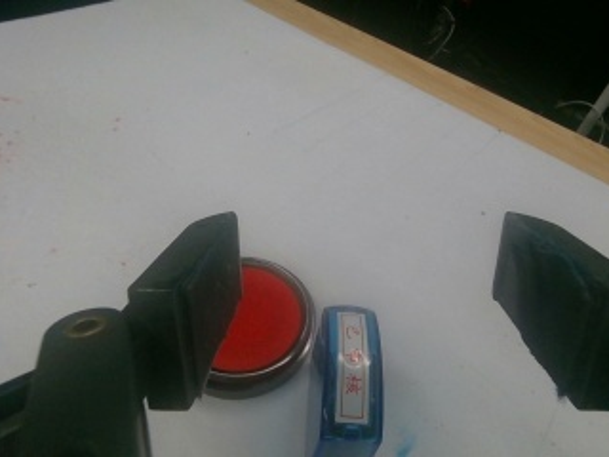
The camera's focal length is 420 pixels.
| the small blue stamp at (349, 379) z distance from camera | 0.131 meters |
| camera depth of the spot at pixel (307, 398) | 0.180 meters |
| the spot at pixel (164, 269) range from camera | 0.075 meters |
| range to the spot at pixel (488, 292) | 0.227 meters |
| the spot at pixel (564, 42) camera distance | 1.362 meters |
